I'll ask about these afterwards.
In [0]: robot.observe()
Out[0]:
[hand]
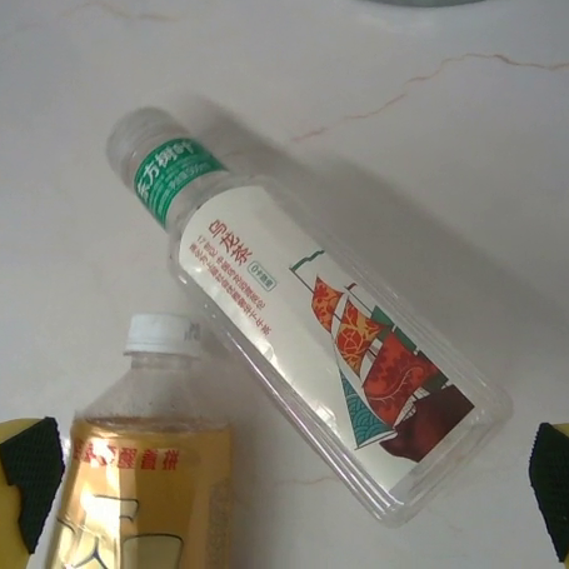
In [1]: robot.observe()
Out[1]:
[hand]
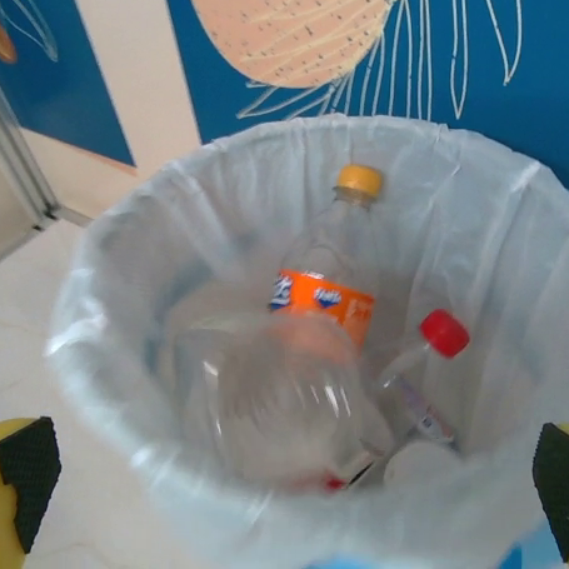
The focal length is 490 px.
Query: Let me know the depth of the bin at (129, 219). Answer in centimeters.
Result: 29.1 centimetres.
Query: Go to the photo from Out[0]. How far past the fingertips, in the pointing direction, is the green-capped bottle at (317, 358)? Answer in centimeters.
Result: 6.1 centimetres.
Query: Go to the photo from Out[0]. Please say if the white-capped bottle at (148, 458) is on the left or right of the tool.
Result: Left.
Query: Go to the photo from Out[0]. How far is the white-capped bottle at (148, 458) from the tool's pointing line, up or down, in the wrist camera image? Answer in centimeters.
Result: Down by 6.5 centimetres.
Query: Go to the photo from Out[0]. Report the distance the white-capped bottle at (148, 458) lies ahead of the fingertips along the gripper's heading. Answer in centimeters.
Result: 5.5 centimetres.
